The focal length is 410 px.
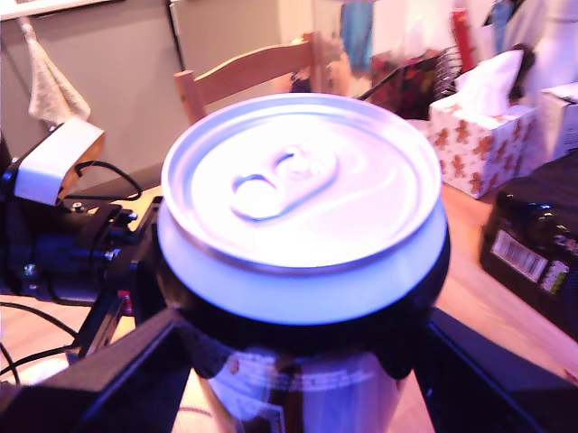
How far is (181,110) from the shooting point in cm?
199.3

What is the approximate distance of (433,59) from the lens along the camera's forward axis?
2.510ft

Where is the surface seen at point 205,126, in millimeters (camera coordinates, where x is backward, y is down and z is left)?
(-99, -22, 22)

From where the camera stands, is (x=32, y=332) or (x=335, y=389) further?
(x=32, y=332)

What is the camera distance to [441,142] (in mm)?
644

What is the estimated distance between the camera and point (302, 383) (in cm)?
8.1

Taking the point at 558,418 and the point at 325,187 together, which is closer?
the point at 558,418

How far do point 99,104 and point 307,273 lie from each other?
2.002 metres

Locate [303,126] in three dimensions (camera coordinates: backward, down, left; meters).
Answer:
(-0.103, -0.023, -0.002)

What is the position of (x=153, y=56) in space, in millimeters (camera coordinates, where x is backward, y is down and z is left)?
(-1797, -712, 618)

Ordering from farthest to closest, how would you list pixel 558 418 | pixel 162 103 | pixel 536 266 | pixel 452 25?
pixel 162 103
pixel 452 25
pixel 536 266
pixel 558 418

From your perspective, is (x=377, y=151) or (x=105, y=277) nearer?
(x=377, y=151)

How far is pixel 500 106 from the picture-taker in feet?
1.920

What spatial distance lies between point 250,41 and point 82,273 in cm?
185.7

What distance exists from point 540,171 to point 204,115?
56.5 centimetres

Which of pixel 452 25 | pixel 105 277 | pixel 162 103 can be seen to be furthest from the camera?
pixel 162 103

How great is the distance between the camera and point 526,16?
23.91 inches

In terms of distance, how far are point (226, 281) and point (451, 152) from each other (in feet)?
2.051

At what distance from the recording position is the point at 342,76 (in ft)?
3.337

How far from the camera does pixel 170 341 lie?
10.4 centimetres

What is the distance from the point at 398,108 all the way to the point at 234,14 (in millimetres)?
1304

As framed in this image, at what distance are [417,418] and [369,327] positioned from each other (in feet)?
1.225

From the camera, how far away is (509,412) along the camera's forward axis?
77 millimetres
